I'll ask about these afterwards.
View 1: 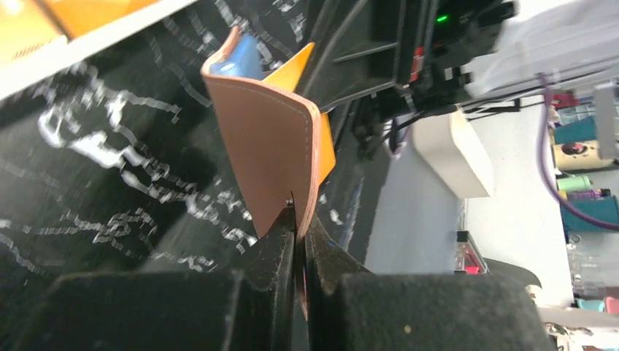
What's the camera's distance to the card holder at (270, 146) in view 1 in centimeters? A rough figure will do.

around 13 cm

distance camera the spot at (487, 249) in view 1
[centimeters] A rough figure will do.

around 220 cm

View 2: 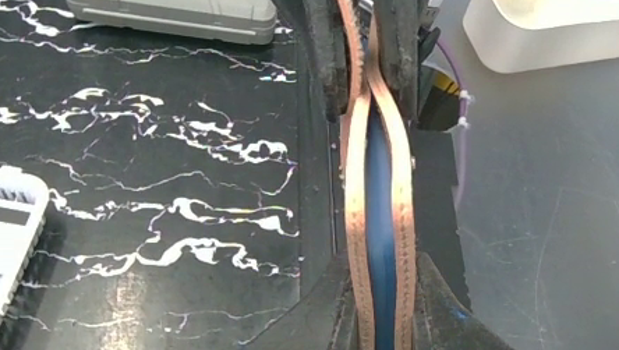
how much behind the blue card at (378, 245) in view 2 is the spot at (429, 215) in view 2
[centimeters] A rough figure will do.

around 47 cm

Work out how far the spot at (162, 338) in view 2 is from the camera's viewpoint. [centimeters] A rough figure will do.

around 48 cm

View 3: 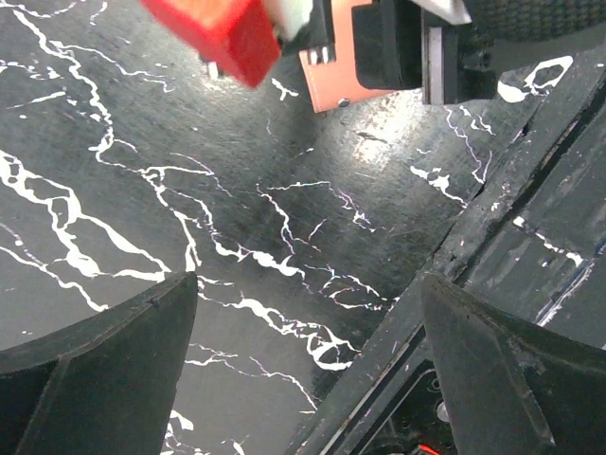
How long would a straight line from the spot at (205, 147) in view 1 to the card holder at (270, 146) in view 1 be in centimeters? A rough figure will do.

around 16 cm

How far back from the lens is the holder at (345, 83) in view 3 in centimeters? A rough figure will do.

around 22 cm

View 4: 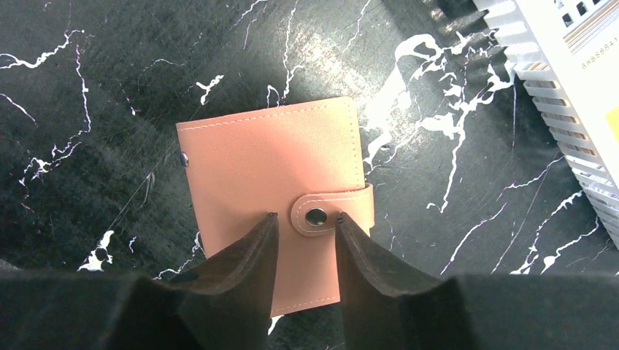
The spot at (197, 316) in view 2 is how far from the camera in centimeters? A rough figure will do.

around 50 cm

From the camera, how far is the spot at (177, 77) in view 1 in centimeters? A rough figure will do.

around 26 cm

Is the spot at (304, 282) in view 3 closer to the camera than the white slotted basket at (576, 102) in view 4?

no

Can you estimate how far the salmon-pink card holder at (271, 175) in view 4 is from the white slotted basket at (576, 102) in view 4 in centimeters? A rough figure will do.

around 12 cm

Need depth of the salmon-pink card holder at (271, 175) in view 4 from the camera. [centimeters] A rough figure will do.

around 14 cm

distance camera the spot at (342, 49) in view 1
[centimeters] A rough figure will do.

around 17 cm

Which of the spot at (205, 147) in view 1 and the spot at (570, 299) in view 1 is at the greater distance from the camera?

the spot at (570, 299) in view 1

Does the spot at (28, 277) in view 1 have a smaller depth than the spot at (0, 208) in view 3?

yes

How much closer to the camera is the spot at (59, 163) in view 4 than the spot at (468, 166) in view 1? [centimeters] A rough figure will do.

51 cm

